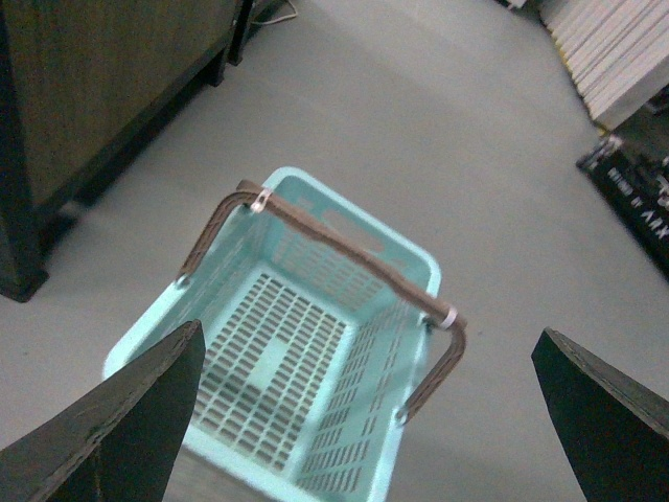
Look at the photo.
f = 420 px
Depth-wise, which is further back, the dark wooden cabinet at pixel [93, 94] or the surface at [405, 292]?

dark wooden cabinet at pixel [93, 94]

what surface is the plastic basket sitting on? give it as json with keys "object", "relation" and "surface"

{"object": "plastic basket", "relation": "on", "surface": "floor"}

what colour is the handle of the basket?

dull brown

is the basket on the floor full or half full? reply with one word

empty

